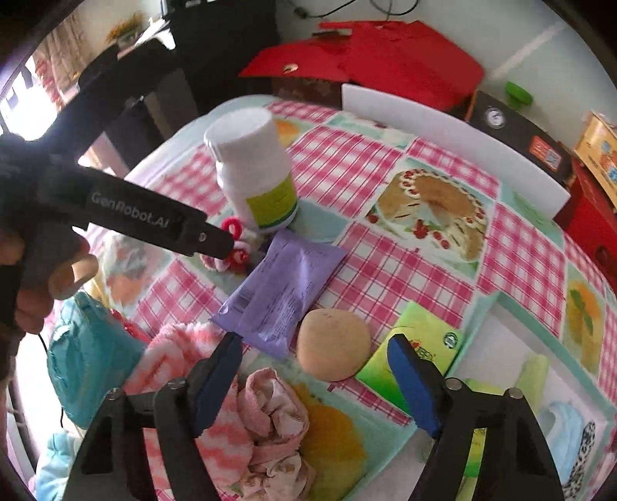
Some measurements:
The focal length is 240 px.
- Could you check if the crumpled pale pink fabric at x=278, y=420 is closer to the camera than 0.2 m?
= yes
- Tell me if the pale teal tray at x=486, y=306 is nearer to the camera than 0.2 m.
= yes
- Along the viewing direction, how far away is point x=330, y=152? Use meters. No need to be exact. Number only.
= 0.25
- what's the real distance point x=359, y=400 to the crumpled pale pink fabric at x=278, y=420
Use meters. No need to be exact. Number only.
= 0.05
